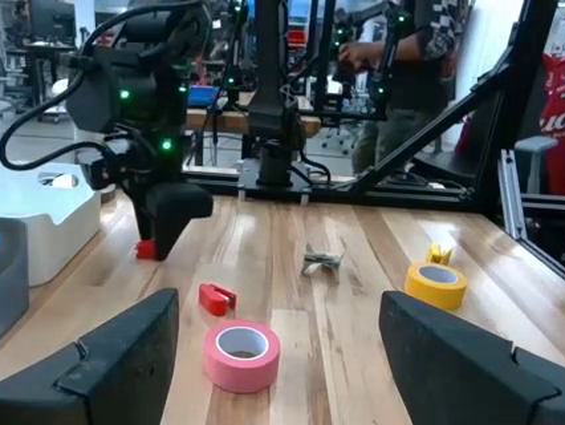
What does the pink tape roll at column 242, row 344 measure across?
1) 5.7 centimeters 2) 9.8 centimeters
1) 5.7 centimeters
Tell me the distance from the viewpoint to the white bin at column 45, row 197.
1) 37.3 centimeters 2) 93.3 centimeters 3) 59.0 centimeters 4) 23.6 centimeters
3) 59.0 centimeters
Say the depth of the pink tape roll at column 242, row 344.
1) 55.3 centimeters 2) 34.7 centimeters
2) 34.7 centimeters
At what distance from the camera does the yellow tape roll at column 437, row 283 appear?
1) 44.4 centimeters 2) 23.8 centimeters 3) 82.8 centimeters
1) 44.4 centimeters
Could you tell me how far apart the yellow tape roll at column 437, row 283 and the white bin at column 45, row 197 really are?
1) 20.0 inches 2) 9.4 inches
1) 20.0 inches
